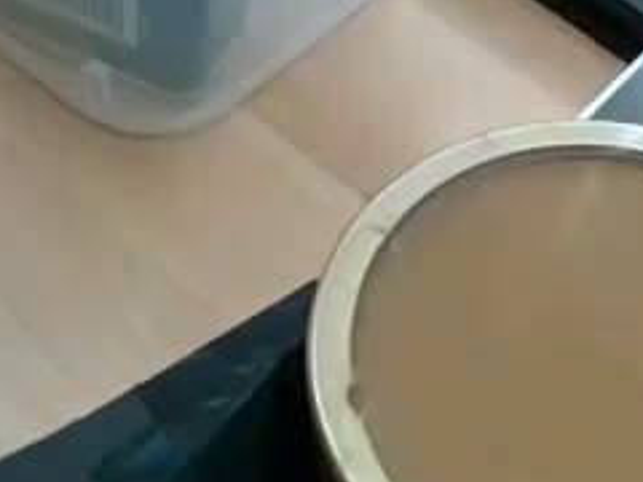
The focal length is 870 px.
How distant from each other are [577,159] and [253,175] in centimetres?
14.1

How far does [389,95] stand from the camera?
0.804 feet

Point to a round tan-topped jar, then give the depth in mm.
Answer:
(620, 362), 83 mm

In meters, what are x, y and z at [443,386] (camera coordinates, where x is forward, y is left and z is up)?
(0.082, -0.012, -0.014)

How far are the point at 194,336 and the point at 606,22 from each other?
16.2 centimetres

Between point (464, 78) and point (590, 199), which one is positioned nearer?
point (590, 199)

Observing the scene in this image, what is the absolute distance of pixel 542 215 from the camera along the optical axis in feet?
0.296

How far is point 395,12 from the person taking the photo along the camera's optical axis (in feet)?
0.860

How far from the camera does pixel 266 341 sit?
3.48 inches

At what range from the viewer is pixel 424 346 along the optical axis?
0.084 m

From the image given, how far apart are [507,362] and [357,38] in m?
0.185

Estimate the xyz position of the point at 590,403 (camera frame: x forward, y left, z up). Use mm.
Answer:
(81, -26, -16)

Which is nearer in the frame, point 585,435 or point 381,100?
point 585,435

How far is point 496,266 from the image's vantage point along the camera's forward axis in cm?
8.8

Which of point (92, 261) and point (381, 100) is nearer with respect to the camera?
point (92, 261)

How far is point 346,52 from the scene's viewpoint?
251 mm

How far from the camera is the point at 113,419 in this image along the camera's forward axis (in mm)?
74
